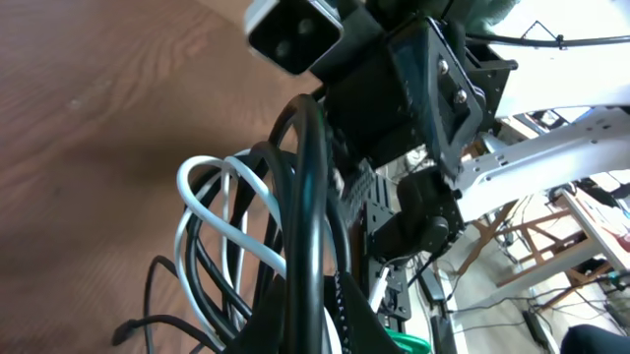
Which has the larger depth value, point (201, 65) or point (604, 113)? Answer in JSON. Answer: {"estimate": "point (201, 65)"}
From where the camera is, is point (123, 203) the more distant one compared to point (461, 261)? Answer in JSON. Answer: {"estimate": false}
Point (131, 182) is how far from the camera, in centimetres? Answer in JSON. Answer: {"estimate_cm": 37.4}
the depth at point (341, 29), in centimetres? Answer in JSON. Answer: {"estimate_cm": 17.5}
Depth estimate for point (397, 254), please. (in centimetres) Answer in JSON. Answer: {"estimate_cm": 43.4}
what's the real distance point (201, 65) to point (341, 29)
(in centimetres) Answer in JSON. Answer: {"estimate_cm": 53.8}
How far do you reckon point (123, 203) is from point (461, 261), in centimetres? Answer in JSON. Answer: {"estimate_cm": 197.8}
